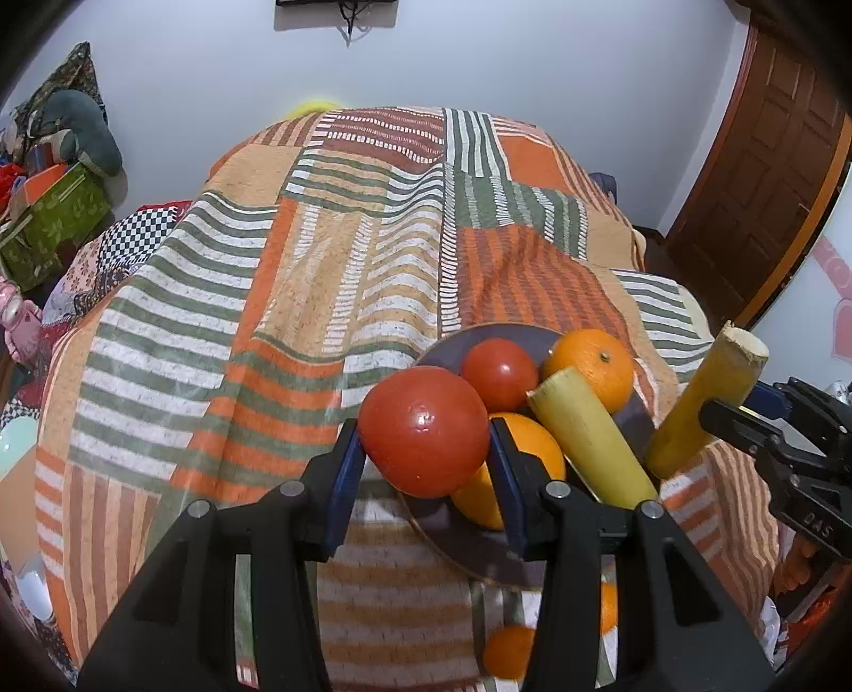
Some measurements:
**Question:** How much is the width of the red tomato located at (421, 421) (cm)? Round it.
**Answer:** approximately 4 centimeters

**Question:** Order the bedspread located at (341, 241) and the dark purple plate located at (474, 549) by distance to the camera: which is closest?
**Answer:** the dark purple plate

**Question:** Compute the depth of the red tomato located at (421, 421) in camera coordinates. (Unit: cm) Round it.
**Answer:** approximately 10 centimeters

